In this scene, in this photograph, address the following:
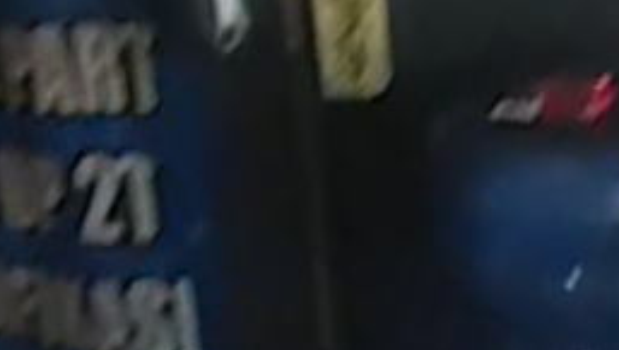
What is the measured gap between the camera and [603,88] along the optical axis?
3.336 ft

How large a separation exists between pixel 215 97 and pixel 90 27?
170mm

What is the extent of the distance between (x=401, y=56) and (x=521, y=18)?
149 millimetres

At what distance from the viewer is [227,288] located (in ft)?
4.582

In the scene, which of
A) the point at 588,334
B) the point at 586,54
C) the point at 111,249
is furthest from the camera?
the point at 111,249

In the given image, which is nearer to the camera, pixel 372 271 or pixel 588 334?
pixel 588 334

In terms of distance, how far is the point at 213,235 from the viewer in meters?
1.388

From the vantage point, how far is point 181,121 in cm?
135.9

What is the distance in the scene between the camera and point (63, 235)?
145.6 centimetres

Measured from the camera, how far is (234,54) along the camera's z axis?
48.91 inches

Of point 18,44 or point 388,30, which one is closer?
point 388,30

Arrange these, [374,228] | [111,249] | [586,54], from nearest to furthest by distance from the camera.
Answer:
[586,54]
[374,228]
[111,249]

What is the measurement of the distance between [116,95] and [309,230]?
0.783ft

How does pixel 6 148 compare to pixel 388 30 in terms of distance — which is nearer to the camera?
pixel 388 30

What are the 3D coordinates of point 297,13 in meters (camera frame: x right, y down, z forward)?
(-0.011, -0.144, 1.226)

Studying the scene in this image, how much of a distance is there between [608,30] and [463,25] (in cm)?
13.4

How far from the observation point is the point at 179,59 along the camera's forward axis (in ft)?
4.377

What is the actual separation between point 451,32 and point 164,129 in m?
0.322

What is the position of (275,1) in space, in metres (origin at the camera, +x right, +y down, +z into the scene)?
(-0.030, -0.154, 1.224)

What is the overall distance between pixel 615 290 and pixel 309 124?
407 millimetres

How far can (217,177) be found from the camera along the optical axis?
4.407ft

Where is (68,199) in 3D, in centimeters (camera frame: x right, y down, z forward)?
(-24.3, 2.4, 141.7)

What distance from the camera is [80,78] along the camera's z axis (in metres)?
1.368
